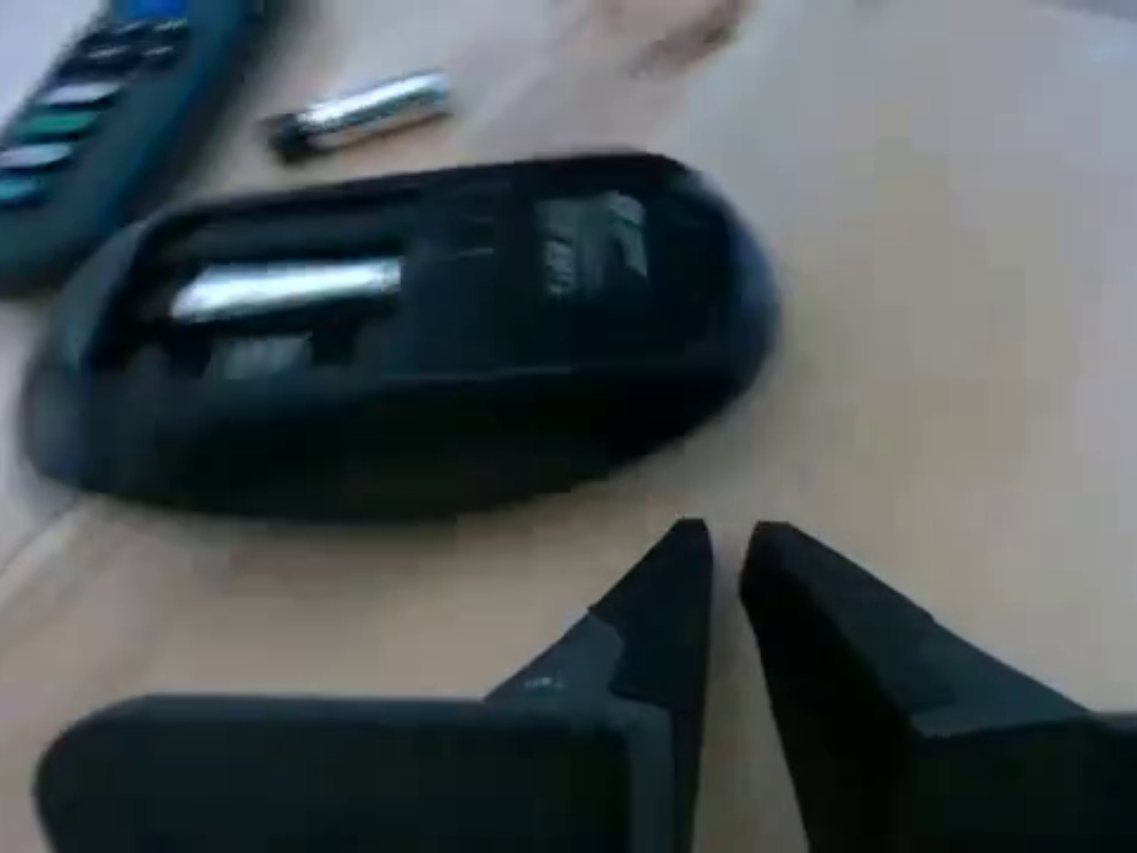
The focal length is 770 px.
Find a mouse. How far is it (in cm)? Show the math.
Position in the image: (399, 321)
Opposite edges: (22, 392), (775, 303)
Span in pixels = sqrt((775 - 22)^2 + (392 - 303)^2) = 758 px
True span: about 11.3 cm
Depth = focal length * true span / span in pixels = 770 * 11.3 / 758 = 11.5 cm
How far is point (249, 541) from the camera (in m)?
0.119
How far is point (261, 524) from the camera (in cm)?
12.0
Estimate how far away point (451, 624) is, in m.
0.108
